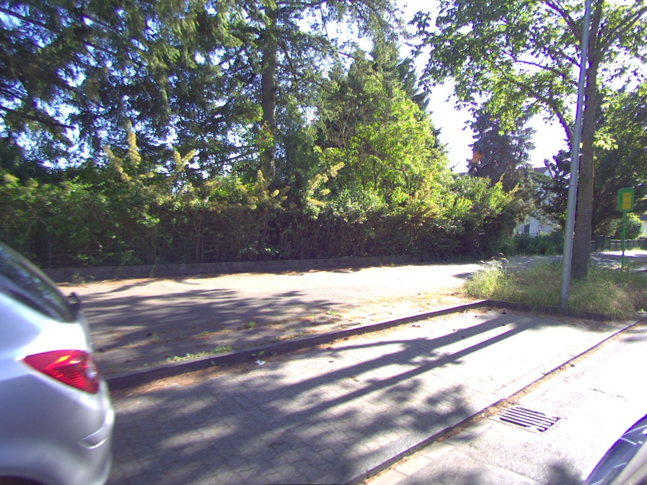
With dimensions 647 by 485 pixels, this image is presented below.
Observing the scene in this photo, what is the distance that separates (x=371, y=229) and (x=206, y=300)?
7.85 m

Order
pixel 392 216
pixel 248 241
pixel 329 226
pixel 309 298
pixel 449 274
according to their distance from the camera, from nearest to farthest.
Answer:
1. pixel 309 298
2. pixel 248 241
3. pixel 449 274
4. pixel 329 226
5. pixel 392 216

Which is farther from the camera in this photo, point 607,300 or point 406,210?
point 406,210

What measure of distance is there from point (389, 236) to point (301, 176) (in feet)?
12.7

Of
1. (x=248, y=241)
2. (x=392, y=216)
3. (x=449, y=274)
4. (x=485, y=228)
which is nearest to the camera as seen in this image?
(x=248, y=241)

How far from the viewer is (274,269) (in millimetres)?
10283

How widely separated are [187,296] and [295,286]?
2.17 m

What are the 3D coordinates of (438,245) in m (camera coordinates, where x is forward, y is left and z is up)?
(15.49, -4.39, -0.13)

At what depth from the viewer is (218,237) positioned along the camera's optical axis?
10.9 m

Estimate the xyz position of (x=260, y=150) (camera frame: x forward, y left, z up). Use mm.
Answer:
(12110, 1934, 2685)

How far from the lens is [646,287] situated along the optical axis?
919 cm

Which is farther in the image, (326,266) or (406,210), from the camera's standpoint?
(406,210)

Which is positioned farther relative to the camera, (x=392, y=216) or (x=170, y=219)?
(x=392, y=216)

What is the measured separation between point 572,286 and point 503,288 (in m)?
1.65

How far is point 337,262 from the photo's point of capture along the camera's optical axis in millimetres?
12075

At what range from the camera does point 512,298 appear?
26.5ft

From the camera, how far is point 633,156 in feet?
67.8

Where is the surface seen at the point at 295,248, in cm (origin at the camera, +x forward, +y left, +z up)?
(1124, 80, -15)

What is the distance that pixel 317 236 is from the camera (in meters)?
11.8

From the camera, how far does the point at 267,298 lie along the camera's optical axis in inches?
260

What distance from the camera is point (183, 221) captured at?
33.9 ft

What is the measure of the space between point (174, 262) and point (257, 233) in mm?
3428

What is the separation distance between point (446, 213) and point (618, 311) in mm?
8842
